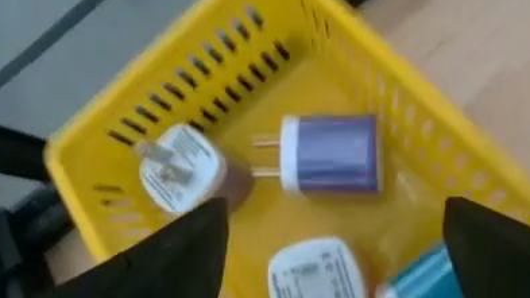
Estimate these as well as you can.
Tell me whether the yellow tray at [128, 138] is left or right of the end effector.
Left.

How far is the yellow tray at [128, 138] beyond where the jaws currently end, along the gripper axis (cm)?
5.6 cm.

